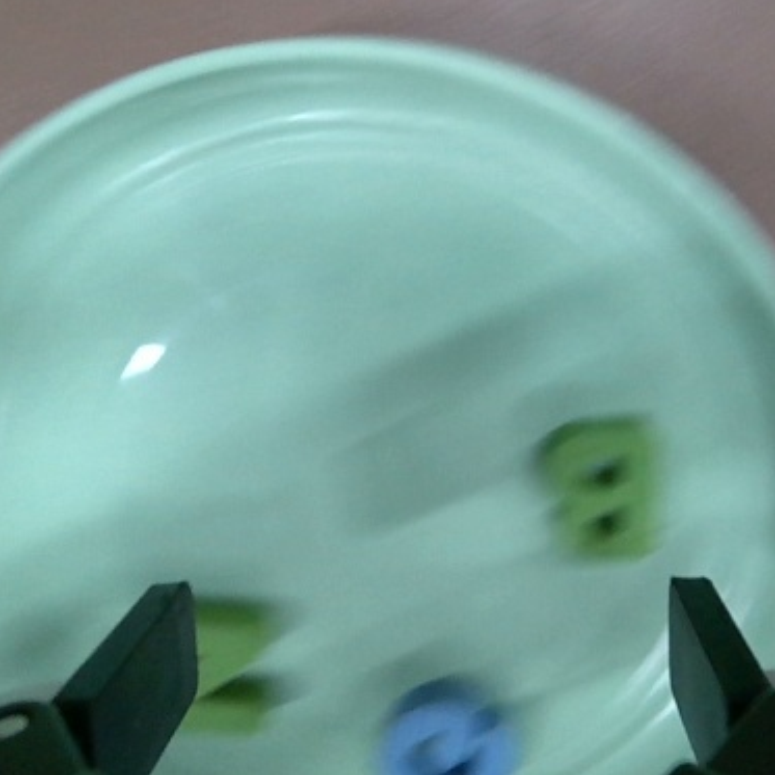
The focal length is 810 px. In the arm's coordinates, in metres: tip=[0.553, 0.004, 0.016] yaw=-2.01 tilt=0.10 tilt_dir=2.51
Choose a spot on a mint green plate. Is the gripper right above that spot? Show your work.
Mint green plate: at (252, 333)
Going straight down, the gripper lands at: (437, 546)
Error right in the picture: about -0.038 m
Error up in the picture: about 0.050 m
Picture right, in the arm's axes = (cos(yaw), sin(yaw)) = (cos(-2.01), sin(-2.01)) = (-0.425, -0.905)
Picture up, in the arm's axes = (-sin(yaw), cos(yaw)) = (0.905, -0.425)
Move = error right * picture right + error up * picture up = -0.038 * (-0.425, -0.905) + 0.050 * (0.905, -0.425) = (0.061, 0.013) m
New position = tip + move = (0.553, 0.004) + (0.061, 0.013) = (0.614, 0.017) m
Distance to move = sqrt(0.061^2 + 0.013^2) = 0.062 m
Lined up (within 0.02 m)? 0.062 >= 0.02, so no
